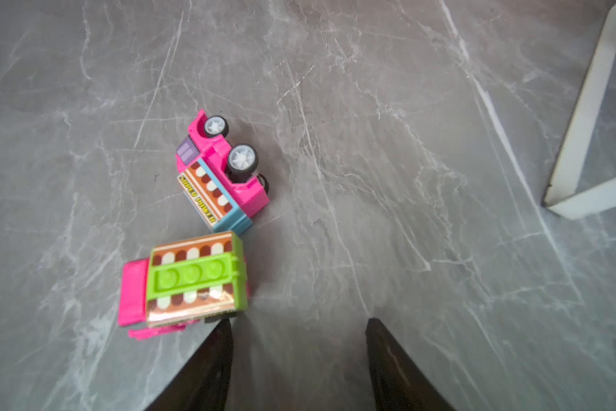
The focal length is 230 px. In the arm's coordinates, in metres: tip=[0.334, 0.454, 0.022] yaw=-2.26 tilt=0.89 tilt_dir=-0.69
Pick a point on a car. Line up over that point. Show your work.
Car: at (224, 186)
Where the gripper would land: (297, 328)
Error right in the image: about -0.031 m
Error up in the image: about 0.053 m
Image right, in the arm's axes = (cos(yaw), sin(yaw)) = (cos(-2.26), sin(-2.26)) = (-0.636, -0.772)
Image up, in the arm's axes = (-sin(yaw), cos(yaw)) = (0.772, -0.636)
Move = error right * image right + error up * image up = -0.031 * (-0.636, -0.772) + 0.053 * (0.772, -0.636) = (0.061, -0.010) m
Goal = tip + move = (0.334, 0.454) + (0.061, -0.010) = (0.395, 0.444) m
Distance to move = sqrt(0.061^2 + (-0.010)^2) = 0.062 m
Lined up before the move (within 0.02 m)? 0.062 >= 0.02, so no
